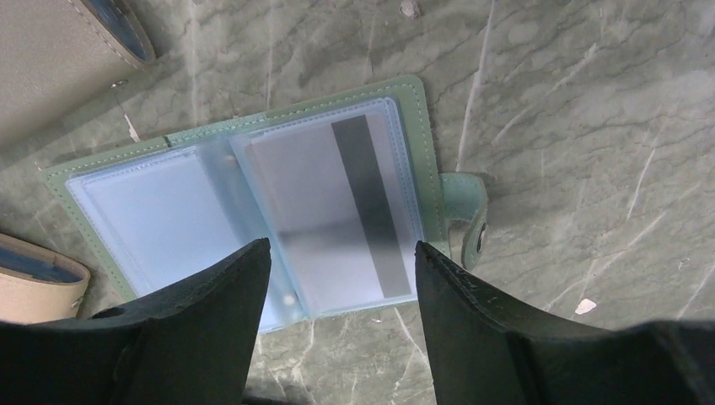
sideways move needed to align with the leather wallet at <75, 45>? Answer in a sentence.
The side-to-side move that centers the gripper on the leather wallet at <75, 45> is 0.084 m left.
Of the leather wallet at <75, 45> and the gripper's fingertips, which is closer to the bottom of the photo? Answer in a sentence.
The gripper's fingertips are closer to the bottom edge than the leather wallet at <75, 45>.
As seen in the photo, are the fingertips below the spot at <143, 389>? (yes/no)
No.
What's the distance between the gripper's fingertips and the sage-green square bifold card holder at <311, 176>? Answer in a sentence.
The gap from the gripper tips to the sage-green square bifold card holder is around 0.031 m.
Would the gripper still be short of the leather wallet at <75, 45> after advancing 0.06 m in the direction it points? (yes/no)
No.
